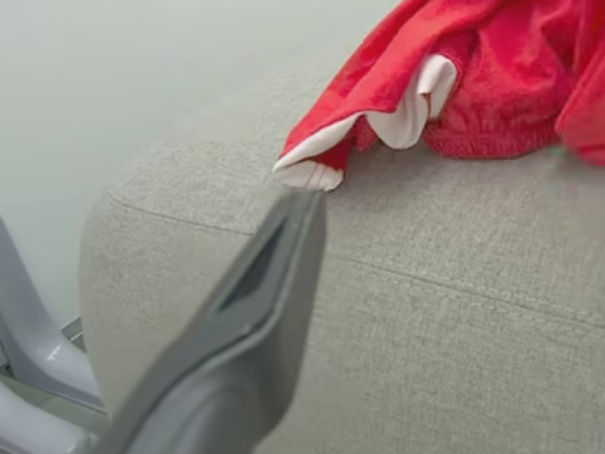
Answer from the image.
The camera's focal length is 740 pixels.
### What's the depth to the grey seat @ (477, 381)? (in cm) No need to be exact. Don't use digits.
thirty-four centimetres

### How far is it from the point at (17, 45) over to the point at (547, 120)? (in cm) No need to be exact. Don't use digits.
fifty-four centimetres

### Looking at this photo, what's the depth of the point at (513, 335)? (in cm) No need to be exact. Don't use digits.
thirty-three centimetres

